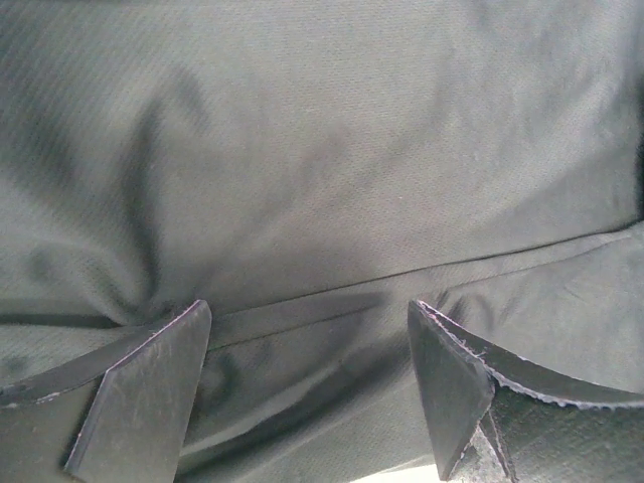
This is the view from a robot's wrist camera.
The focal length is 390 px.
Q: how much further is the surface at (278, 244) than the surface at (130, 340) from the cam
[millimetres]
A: Approx. 52 mm.
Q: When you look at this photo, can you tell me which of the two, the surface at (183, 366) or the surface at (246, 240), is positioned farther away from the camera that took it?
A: The surface at (246, 240).
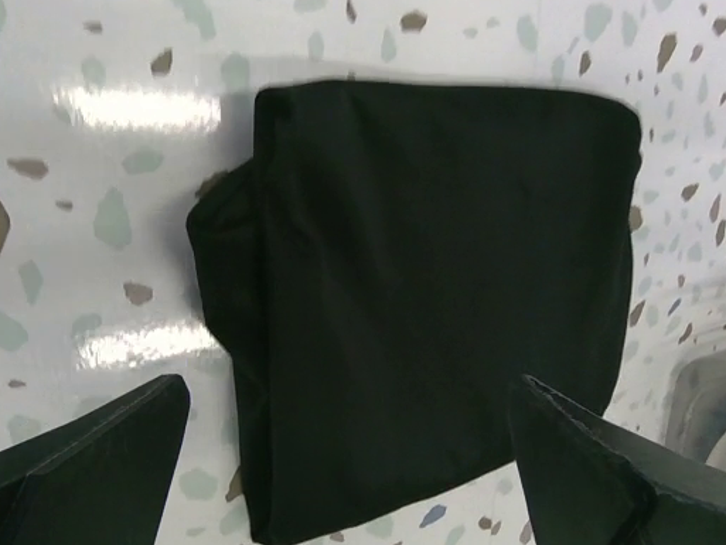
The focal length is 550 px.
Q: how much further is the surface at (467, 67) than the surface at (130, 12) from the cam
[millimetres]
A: Approx. 74 mm.
